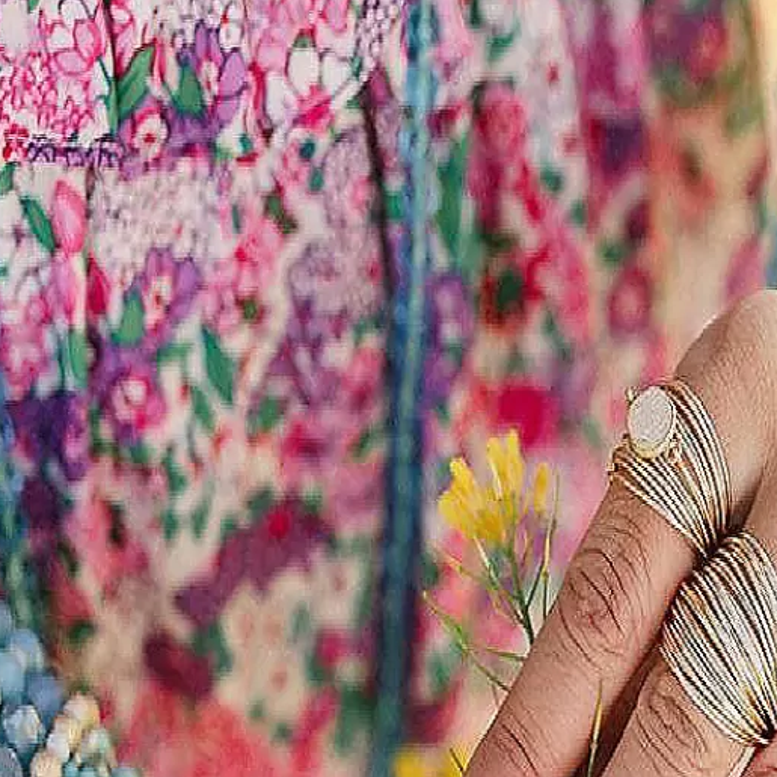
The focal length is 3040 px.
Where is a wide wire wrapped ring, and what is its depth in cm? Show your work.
Pixel: (734, 643)
Edge pixels: (729, 534), (746, 744)
Size in pixels = sqrt((746 - 729)^2 + (744 - 534)^2) = 211 px
Real size ≈ 2.7 cm
Depth = focal length * real size / size in pixels = 3040 * 2.7 / 211 = 38.9 cm
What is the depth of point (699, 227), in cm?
50.9
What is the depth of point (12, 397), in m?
0.435
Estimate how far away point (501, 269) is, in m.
0.473
